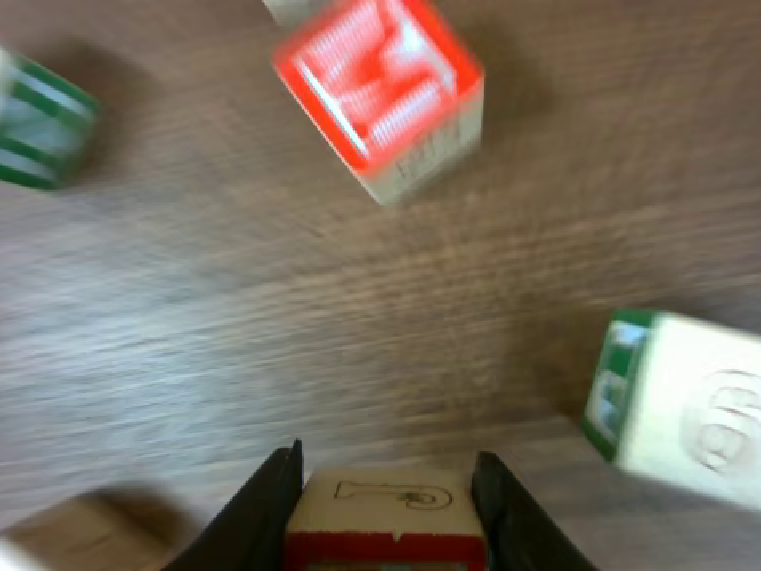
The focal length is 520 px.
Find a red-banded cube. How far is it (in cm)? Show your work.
Position in the image: (390, 511)
Edge pixels: (288, 521), (480, 521)
Apparent span = 480 - 288 = 192 px
Physical span ≈ 2.7 cm
Distance = focal length × physical span / apparent span = 520 × 2.7 / 192 = 7.3 cm
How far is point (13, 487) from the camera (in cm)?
14.0
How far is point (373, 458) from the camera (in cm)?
12.7
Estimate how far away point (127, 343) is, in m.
0.137
